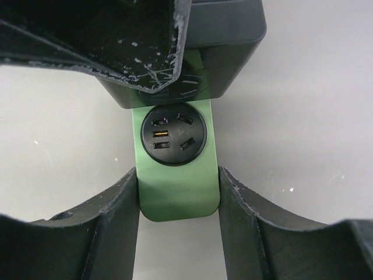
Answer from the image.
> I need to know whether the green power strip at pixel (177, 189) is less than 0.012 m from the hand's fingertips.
nope
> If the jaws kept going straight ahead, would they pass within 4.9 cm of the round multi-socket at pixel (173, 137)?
yep
